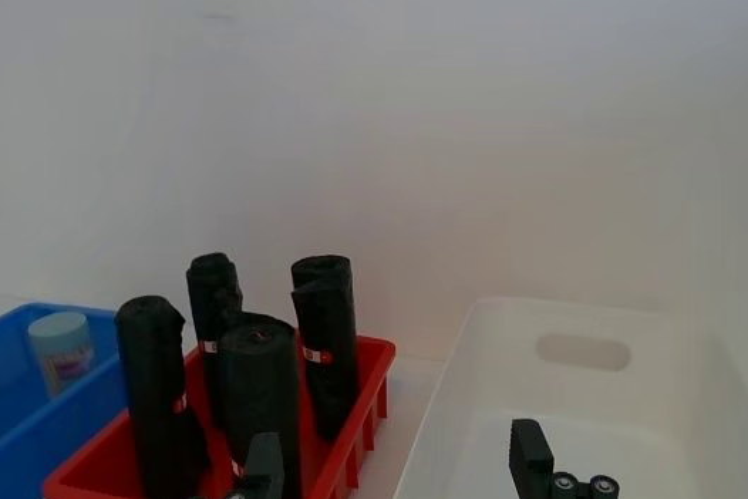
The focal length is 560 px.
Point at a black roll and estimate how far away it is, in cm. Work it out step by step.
Pixel: (172, 457)
Edges: (129, 406), (185, 396)
Apparent size = sqrt((185 - 129)^2 + (406 - 396)^2) = 57 px
Physical size: about 3.7 cm
Depth = focal length * physical size / apparent size = 560 * 3.7 / 57 = 36.4 cm
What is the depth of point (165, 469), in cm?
40.0
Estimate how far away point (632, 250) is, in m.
0.517
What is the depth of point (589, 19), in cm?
45.9
